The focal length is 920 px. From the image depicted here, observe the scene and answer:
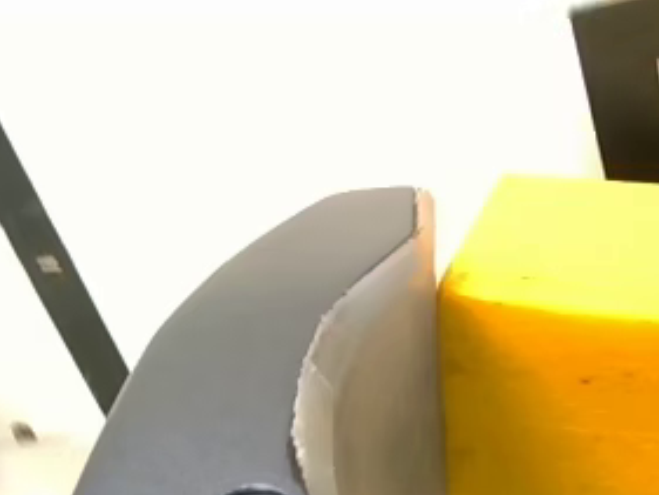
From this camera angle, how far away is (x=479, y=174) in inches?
9.55

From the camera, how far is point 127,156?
27.7 centimetres

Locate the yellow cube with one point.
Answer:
(594, 357)

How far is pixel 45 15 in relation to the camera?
0.868 ft

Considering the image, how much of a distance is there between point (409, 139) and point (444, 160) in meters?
0.011

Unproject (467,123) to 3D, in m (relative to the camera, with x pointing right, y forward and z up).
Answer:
(0.036, 0.237, 0.032)

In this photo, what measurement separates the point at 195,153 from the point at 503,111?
0.296 feet

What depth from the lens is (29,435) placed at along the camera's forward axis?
35.1 centimetres

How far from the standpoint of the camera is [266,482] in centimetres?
7.5

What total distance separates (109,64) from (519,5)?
0.116m

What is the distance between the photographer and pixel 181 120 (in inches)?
10.46

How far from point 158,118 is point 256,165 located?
1.21 inches

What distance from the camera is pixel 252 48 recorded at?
0.248 meters

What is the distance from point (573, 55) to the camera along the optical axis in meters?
0.220

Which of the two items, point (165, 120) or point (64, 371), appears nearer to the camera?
point (165, 120)

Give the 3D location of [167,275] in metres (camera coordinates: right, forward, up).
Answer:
(-0.050, 0.294, -0.009)
